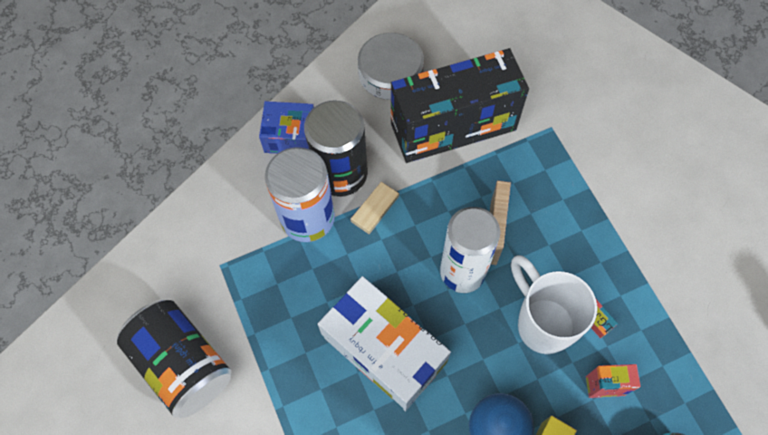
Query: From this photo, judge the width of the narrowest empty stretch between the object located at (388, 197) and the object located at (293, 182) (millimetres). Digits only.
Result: 20
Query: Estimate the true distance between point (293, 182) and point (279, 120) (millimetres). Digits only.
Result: 149
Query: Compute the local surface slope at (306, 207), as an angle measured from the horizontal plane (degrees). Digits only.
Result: 90
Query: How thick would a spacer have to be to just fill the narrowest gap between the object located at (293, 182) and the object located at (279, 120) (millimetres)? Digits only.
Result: 51
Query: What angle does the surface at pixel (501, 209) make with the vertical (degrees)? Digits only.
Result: 90
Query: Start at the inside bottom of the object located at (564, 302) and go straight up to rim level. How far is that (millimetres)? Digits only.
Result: 83
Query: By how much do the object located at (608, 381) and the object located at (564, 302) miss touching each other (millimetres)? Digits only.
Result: 33
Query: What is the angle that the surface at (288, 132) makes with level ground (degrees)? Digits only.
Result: 0
